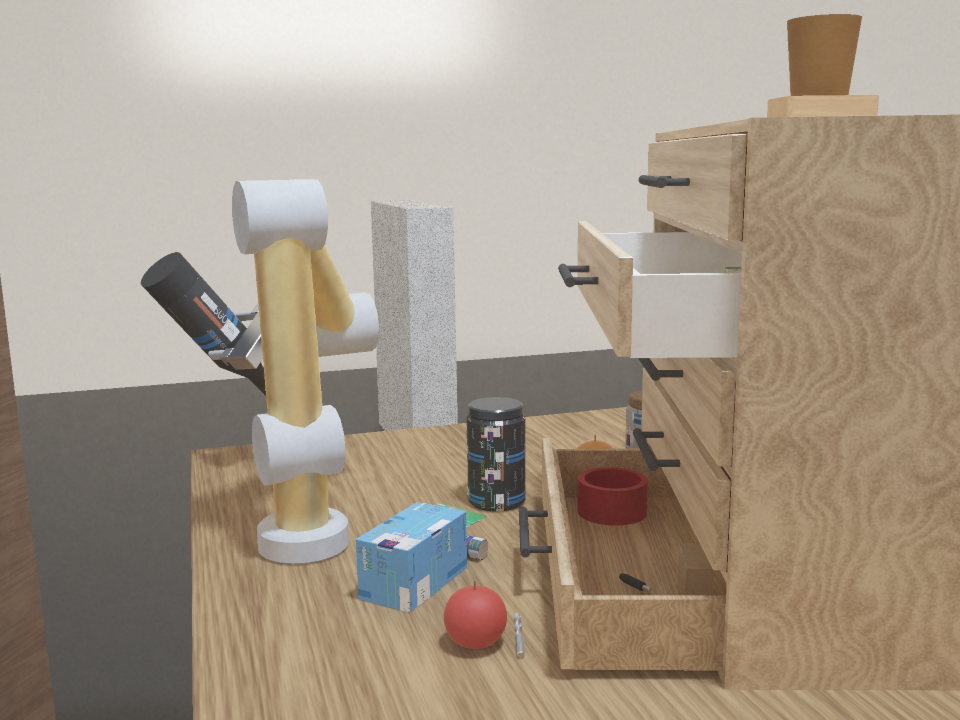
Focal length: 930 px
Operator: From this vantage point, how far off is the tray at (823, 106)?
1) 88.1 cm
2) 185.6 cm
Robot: 1
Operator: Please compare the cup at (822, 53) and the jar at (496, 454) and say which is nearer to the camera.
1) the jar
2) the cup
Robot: 2
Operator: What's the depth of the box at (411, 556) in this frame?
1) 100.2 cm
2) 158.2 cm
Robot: 1
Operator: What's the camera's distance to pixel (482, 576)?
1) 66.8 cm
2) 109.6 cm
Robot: 2
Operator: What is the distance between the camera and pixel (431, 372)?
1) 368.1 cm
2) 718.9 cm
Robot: 1
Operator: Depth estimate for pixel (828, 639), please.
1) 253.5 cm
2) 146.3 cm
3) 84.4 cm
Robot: 3
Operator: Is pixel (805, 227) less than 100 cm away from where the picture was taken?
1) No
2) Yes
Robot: 2
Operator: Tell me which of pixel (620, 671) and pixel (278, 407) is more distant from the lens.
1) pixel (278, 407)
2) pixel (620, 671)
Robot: 1
